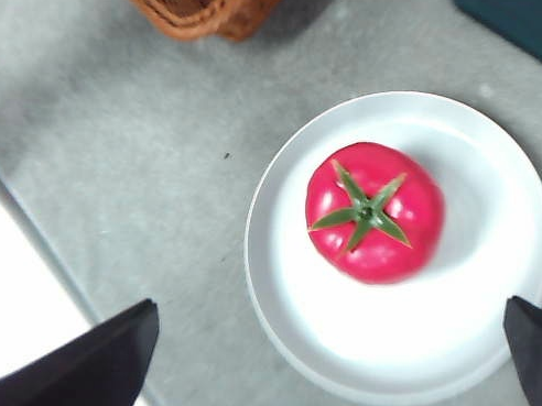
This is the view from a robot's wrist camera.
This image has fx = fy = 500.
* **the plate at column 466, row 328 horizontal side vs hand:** Right.
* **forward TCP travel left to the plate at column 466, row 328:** 13.2 centimetres.
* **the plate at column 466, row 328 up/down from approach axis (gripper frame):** 10.2 centimetres down.
